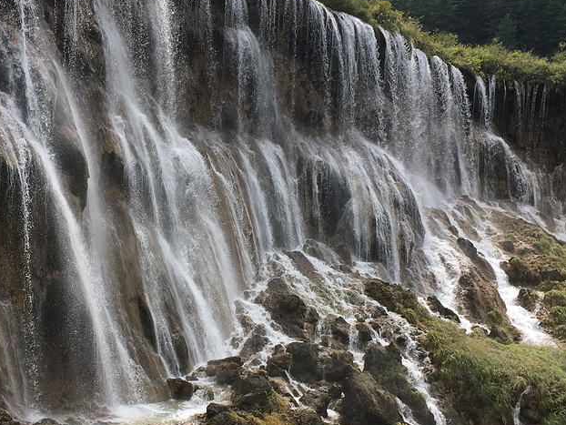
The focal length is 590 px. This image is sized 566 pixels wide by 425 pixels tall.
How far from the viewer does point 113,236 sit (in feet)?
52.9

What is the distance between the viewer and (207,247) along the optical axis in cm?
1937

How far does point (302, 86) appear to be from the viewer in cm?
2819

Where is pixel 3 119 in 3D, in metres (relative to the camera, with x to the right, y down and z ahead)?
(-6.85, -2.27, 14.19)

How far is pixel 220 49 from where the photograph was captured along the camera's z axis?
25077 mm

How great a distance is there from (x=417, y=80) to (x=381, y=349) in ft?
63.7

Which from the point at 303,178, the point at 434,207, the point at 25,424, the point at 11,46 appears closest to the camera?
the point at 25,424

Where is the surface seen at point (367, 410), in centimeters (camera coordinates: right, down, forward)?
(192, 457, 1357)

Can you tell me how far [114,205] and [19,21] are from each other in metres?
5.85

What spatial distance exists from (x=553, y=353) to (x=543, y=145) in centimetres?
1956

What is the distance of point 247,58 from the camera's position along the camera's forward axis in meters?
25.8

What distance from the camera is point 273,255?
21.9m

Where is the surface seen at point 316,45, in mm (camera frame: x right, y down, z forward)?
(1456, -7663, 28181)

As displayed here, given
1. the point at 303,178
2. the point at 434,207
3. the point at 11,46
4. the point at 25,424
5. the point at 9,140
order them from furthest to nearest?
1. the point at 434,207
2. the point at 303,178
3. the point at 11,46
4. the point at 9,140
5. the point at 25,424

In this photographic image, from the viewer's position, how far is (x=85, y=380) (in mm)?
12873

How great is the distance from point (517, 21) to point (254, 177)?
34.8 m

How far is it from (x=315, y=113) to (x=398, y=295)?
1132 cm

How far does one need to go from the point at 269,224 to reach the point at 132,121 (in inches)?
256

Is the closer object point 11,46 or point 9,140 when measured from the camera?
point 9,140

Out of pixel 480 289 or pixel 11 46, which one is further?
pixel 480 289

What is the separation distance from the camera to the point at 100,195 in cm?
1684

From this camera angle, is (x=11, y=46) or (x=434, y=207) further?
(x=434, y=207)

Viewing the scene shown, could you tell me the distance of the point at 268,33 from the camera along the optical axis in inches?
1060
